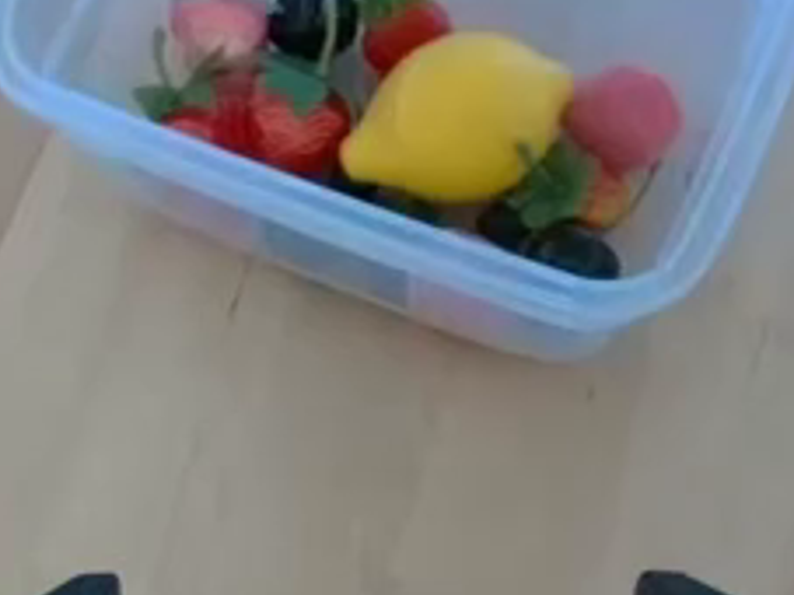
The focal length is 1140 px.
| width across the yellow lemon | 1.8 inches |
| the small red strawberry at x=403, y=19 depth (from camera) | 12.7 inches |
